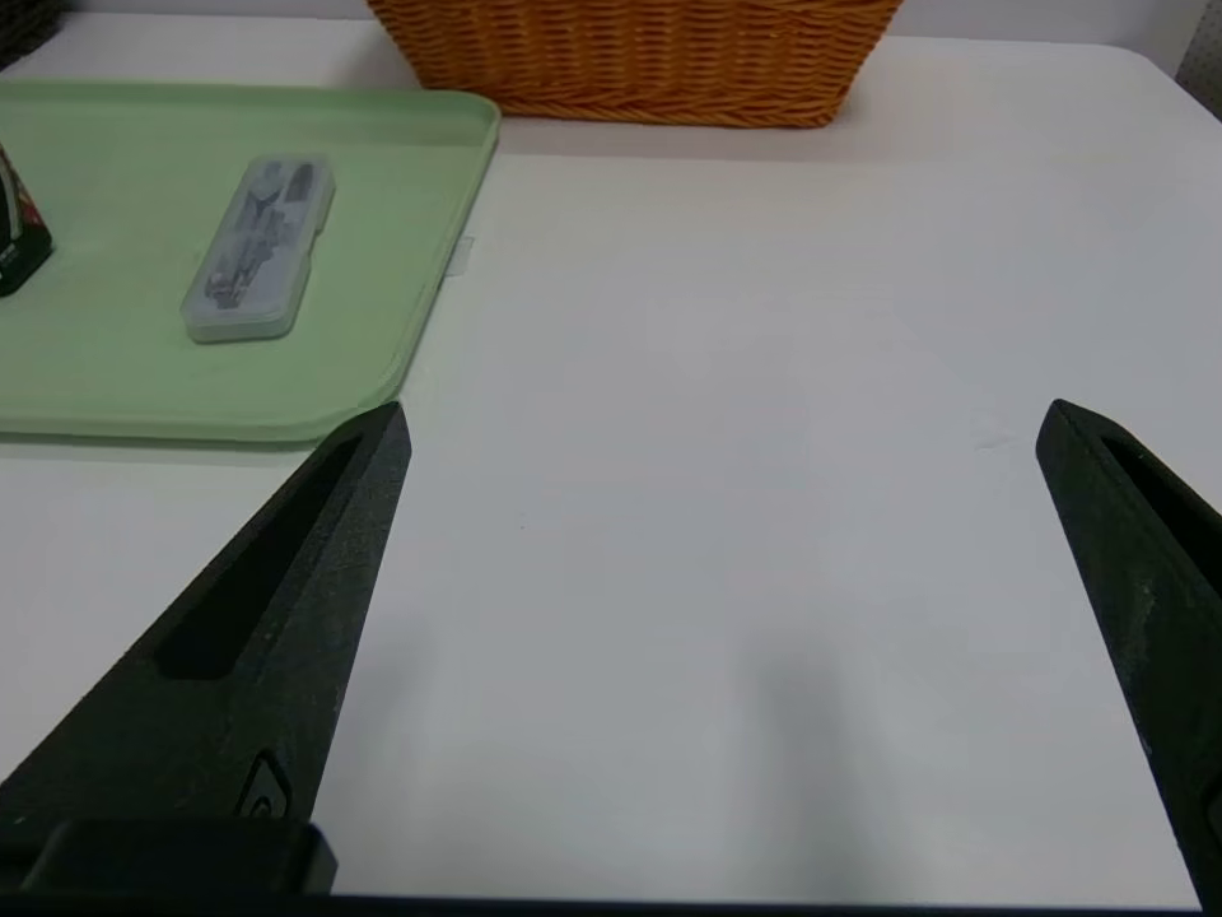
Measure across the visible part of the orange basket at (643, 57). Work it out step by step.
Physical span ≈ 23.3 cm
Edge pixels: (409, 64), (862, 64)
Span in pixels = 862 − 409 = 453 px
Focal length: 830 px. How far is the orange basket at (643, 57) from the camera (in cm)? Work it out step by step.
Distance from the camera = focal length × physical span ÷ span in pixels = 830 × 23.3 ÷ 453 = 42.7 cm
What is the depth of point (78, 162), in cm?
39.4
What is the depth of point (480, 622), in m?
0.216
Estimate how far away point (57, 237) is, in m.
0.345
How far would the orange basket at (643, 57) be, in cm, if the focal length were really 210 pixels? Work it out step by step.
Distance from the camera = focal length × physical span ÷ span in pixels = 210 × 23.3 ÷ 453 = 10.8 cm
